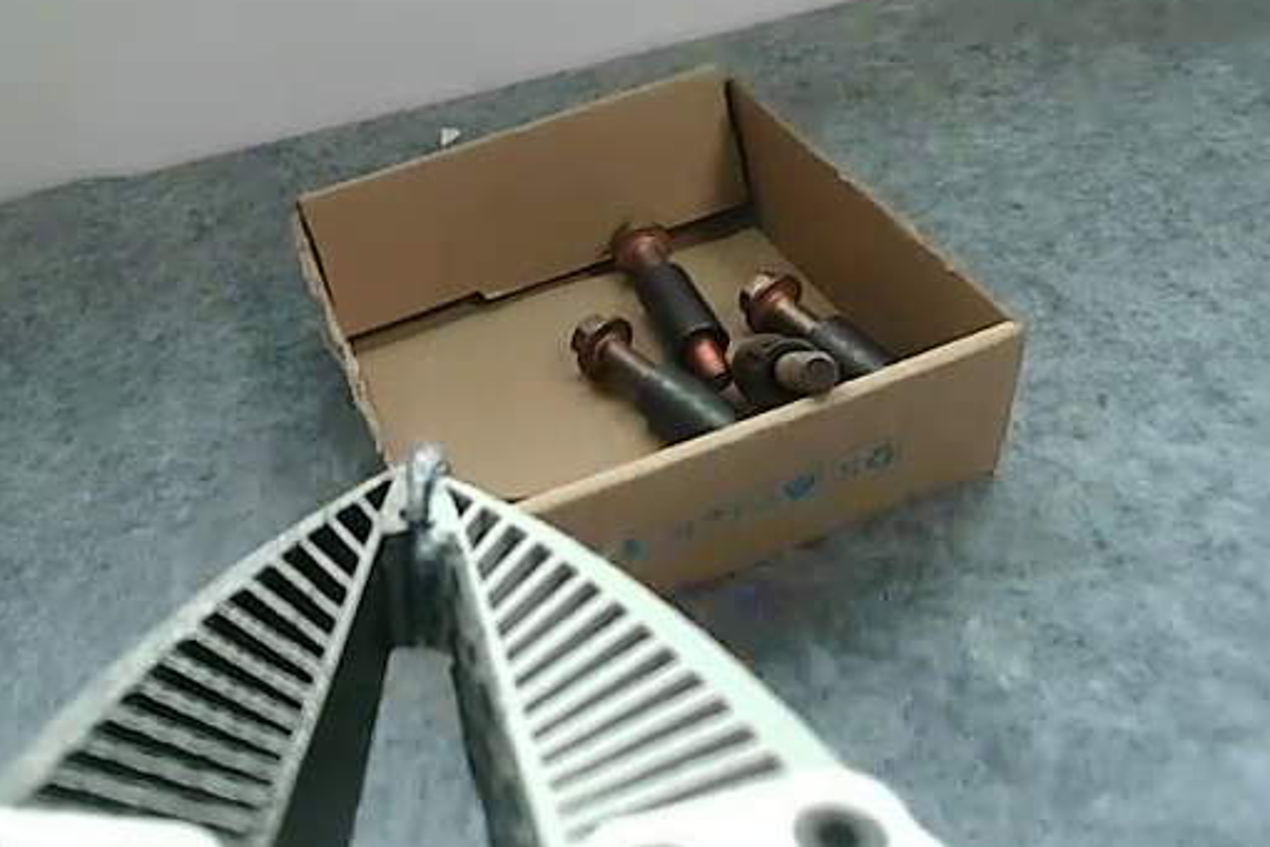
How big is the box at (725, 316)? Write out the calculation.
True size ≈ 16.8 cm
Edge pixels: (375, 430), (934, 249)
Size in the image = √((934 - 375)² + (430 - 249)²) = 588 px
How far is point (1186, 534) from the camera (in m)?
0.28
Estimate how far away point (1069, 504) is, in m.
0.29
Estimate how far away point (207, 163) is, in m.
0.49
